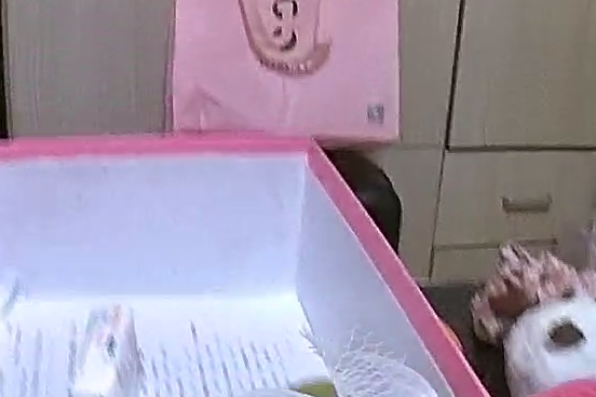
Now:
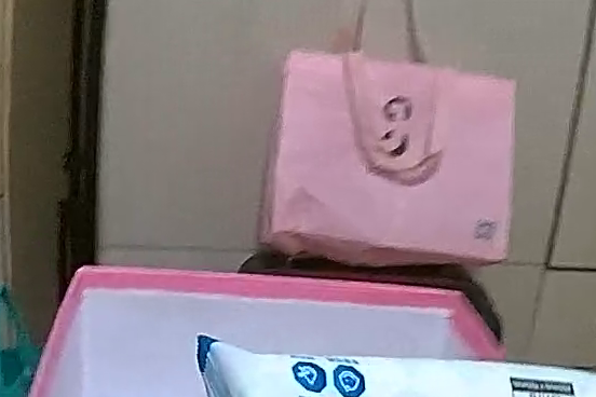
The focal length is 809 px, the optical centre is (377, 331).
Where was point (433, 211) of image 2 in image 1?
[325, 99]
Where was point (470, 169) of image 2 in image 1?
[358, 57]
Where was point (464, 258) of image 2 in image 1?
[358, 140]
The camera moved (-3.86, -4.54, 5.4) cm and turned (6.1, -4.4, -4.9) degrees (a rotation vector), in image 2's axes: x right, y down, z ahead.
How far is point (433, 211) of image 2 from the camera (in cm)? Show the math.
In image 1: (325, 99)
Lens distortion: too large to triangulate
Depth by eye ≈ 104.4 cm
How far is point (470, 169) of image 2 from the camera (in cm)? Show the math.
In image 1: (358, 57)
Lens distortion: too large to triangulate
Depth by eye ≈ 105.0 cm
